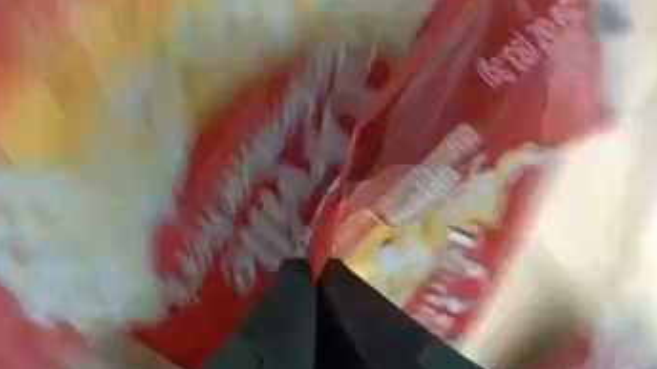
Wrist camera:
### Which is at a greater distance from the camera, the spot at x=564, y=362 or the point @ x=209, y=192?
spot at x=564, y=362

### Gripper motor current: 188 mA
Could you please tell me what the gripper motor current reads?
The gripper motor current reads 188 mA.

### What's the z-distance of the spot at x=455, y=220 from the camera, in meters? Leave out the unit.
0.156

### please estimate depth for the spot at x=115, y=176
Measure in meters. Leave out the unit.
0.124

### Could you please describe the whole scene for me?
This is a blurry close-up of shiny, mostly red packaging with yellow and cream areas and some white lettering. The dark tips of a gripper reach in from the bottom and meet at the packaging. A bright, pale area is visible on the right side.

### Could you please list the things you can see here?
Red and yellow packaging, dark gripper fingers

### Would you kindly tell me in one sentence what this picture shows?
A dark gripper is touching or holding crinkled red and yellow packaging with white printing, seen up close and out of focus.

